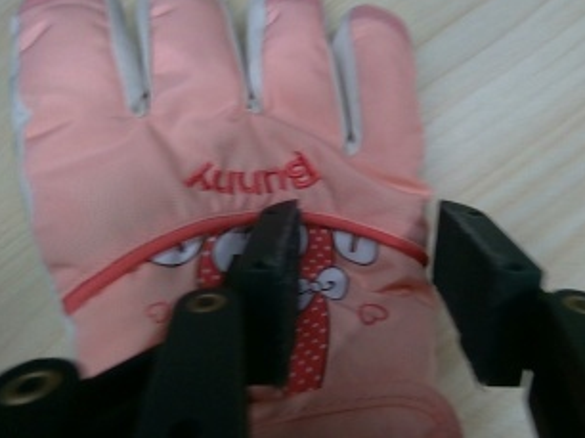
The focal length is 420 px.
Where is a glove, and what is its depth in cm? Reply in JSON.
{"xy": [173, 138], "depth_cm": 10.0}
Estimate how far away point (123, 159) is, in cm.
9.6
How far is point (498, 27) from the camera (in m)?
0.14
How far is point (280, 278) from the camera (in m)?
0.07
